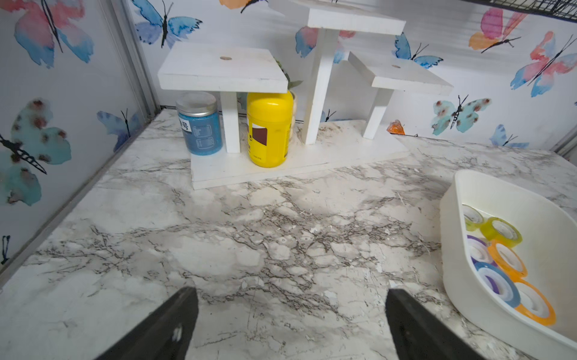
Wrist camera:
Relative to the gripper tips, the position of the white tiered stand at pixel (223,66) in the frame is higher.
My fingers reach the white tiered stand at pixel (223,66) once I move 0.088 m to the left, 0.097 m up and 0.237 m forward.
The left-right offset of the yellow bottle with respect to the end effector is 0.031 m to the left.
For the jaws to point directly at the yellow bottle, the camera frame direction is up.
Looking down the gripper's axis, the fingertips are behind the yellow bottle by 0.243 m.
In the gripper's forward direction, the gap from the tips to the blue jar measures 0.265 m.
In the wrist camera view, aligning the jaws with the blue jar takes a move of 0.145 m to the left and 0.020 m up.
